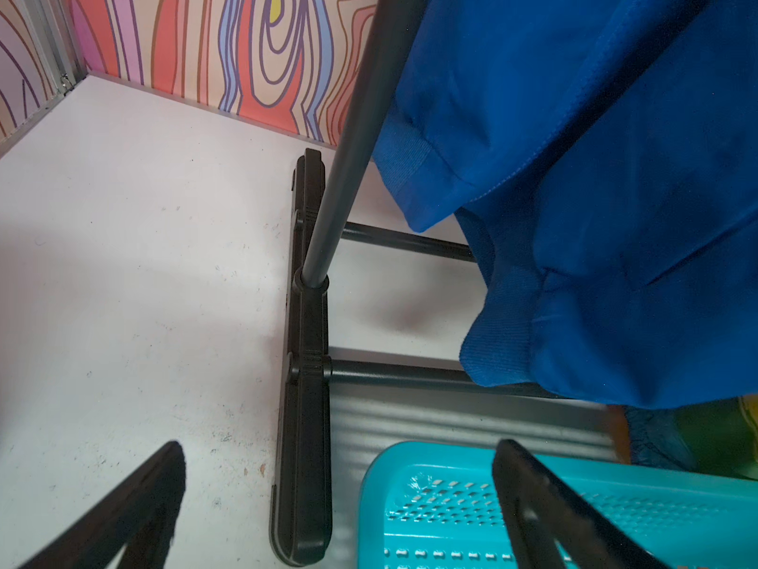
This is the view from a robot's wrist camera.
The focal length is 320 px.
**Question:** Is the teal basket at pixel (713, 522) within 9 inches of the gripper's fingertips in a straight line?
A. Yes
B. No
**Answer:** B

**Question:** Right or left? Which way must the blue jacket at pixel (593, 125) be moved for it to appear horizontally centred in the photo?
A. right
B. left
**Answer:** B

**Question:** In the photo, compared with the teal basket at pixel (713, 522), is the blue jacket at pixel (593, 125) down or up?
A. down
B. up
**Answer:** B

